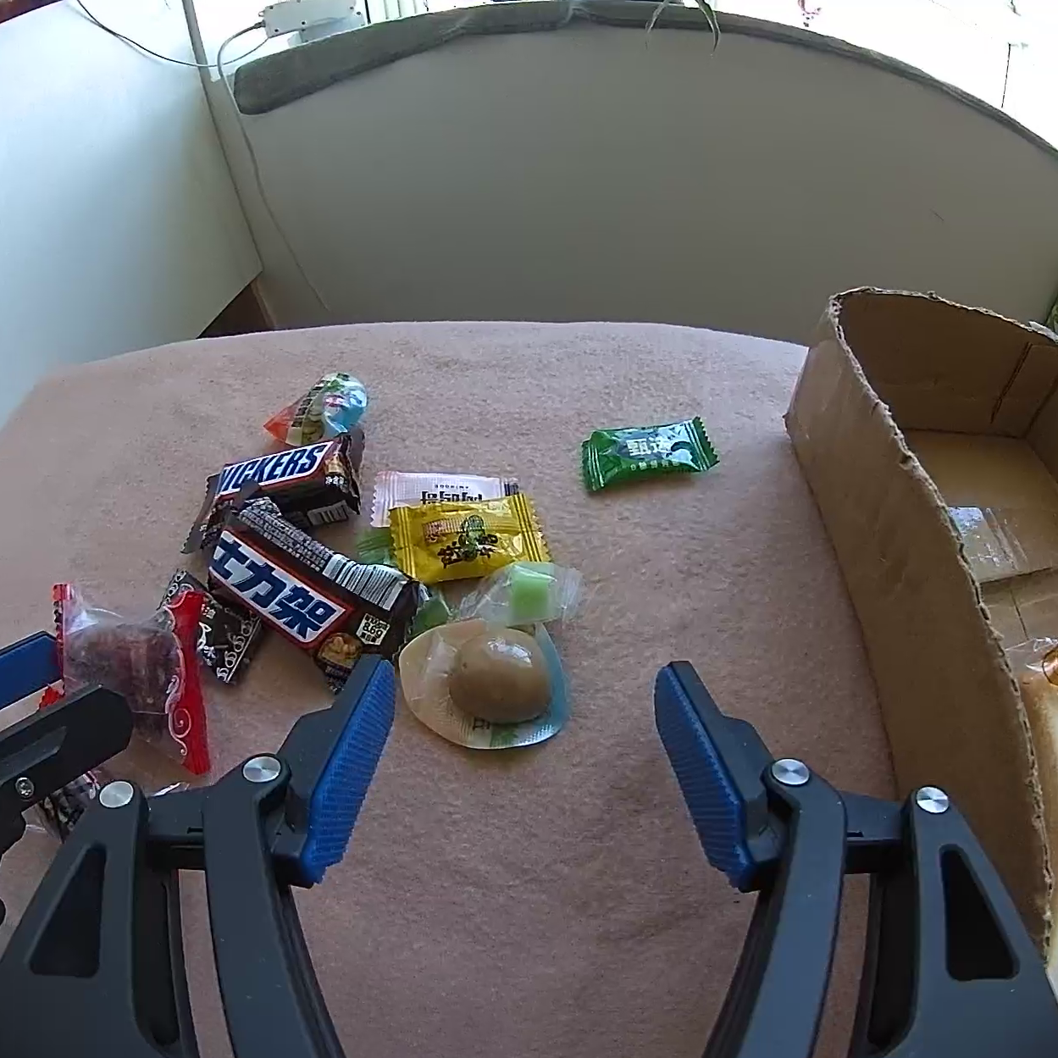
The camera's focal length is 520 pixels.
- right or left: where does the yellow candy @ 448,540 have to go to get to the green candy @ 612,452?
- right
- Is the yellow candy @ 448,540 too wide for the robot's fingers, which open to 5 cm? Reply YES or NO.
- NO
